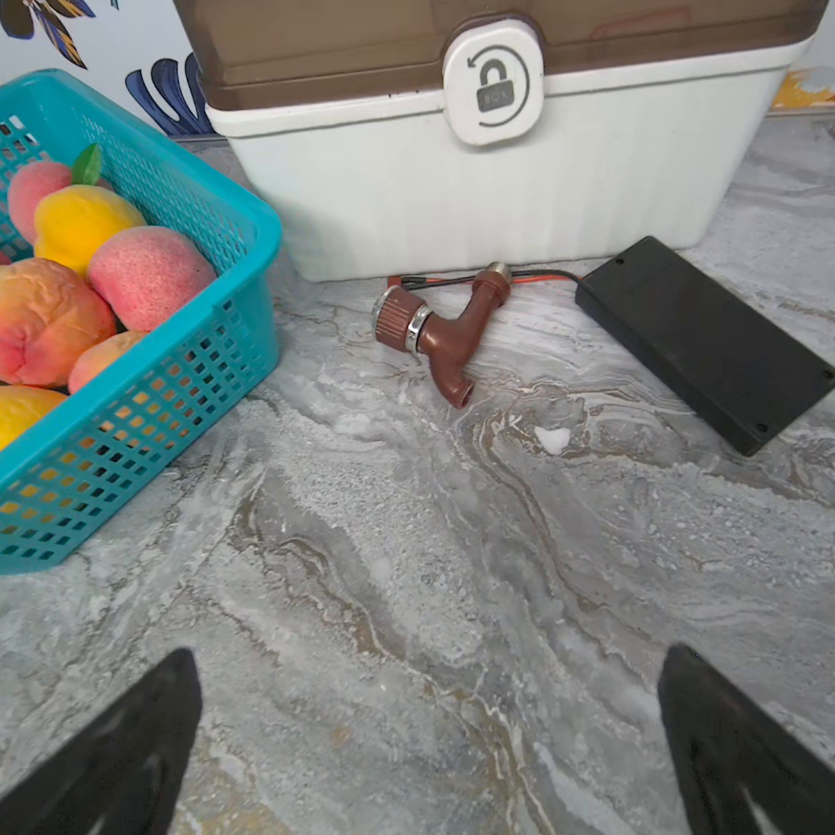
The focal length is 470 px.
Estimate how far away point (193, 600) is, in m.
0.27
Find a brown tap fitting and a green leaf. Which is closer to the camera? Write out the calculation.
Brown tap fitting: at (410, 328), depth ≈ 30.9 cm
Green leaf: at (86, 172), depth ≈ 36.6 cm
Comparison: 30.9 < 36.6
Closer to the camera: brown tap fitting
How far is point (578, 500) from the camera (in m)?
0.27
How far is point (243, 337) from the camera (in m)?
0.28
